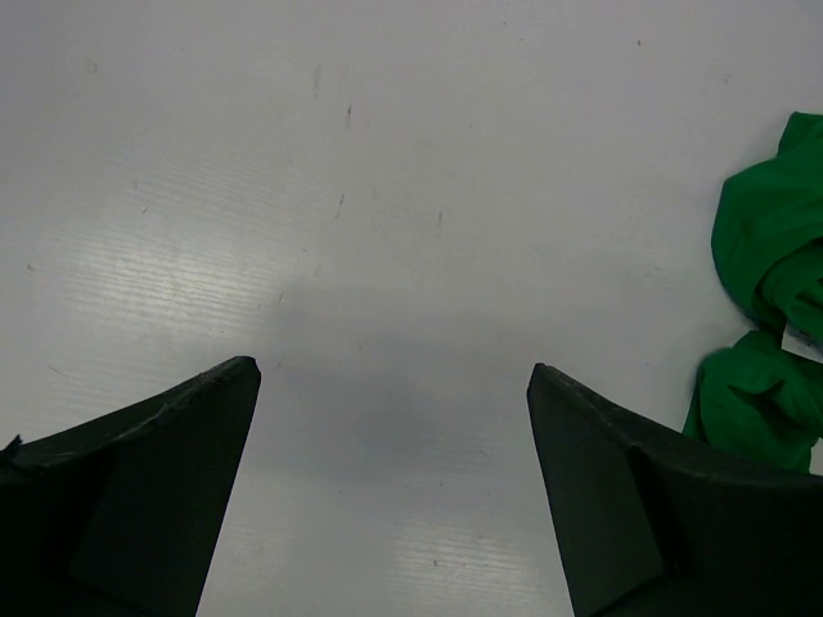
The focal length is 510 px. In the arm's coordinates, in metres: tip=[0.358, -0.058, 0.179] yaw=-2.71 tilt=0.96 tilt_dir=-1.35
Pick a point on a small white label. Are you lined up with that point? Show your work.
Small white label: at (799, 343)
Where the gripper would land, going straight down: (327, 353)
Offset right in the picture ≈ 0.327 m
Offset up in the picture ≈ 0.008 m
Picture right, in the arm's axes = (cos(yaw), sin(yaw)) = (cos(-2.71), sin(-2.71)) = (-0.908, -0.418)
Picture up, in the arm's axes = (-sin(yaw), cos(yaw)) = (0.418, -0.908)
Move = offset right × picture right + offset up × picture up = 0.327 × (-0.908, -0.418) + 0.008 × (0.418, -0.908) = (-0.294, -0.144) m
Goal = tip + move = (0.358, -0.058) + (-0.294, -0.144) = (0.064, -0.202) m
Distance to move = √((-0.294)² + (-0.144)²) = 0.327 m
Lined up (within 0.02 m)? 0.327 ≥ 0.02, so no
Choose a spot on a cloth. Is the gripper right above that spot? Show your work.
Cloth: at (767, 237)
Where the gripper would land, going straight down: (327, 353)
Offset right in the picture ≈ 0.296 m
Offset up in the picture ≈ 0.082 m
Picture right, in the arm's axes = (cos(yaw), sin(yaw)) = (cos(-2.71), sin(-2.71)) = (-0.908, -0.418)
Picture up, in the arm's axes = (-sin(yaw), cos(yaw)) = (0.418, -0.908)
Move = offset right × picture right + offset up × picture up = 0.296 × (-0.908, -0.418) + 0.082 × (0.418, -0.908) = (-0.234, -0.198) m
Goal = tip + move = (0.358, -0.058) + (-0.234, -0.198) = (0.124, -0.256) m
Distance to move = √((-0.234)² + (-0.198)²) = 0.307 m
Lined up (within 0.02 m)? 0.307 ≥ 0.02, so no
